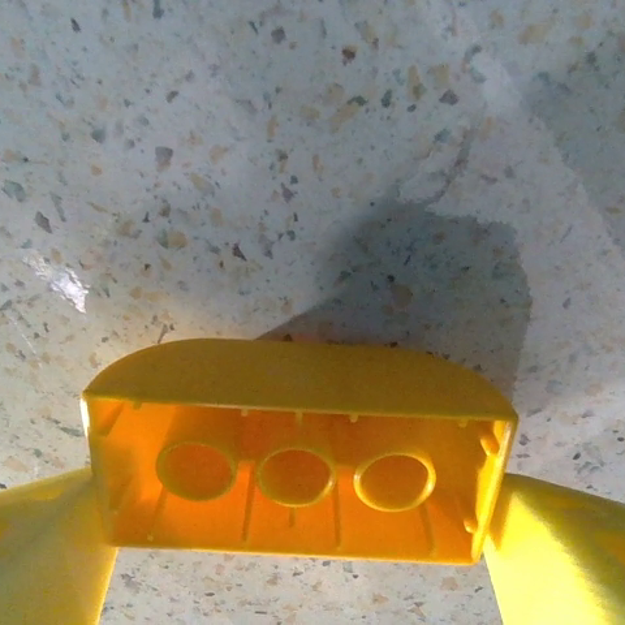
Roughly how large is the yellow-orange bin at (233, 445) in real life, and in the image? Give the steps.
Real size ≈ 6.3 cm
Edge pixels: (89, 438), (505, 460)
Apparent size = sqrt((505 - 89)^2 + (460 - 438)^2) = 417 px
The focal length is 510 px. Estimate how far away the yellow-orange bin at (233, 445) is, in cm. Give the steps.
Depth = focal length * real size / apparent size = 510 * 6.3 / 417 = 7.7 cm
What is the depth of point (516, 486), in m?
0.081
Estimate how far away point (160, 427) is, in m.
0.089
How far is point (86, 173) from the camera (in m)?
0.084
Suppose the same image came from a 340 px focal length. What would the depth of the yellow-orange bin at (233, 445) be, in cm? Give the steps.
Depth = focal length * real size / apparent size = 340 * 6.3 / 417 = 5.1 cm
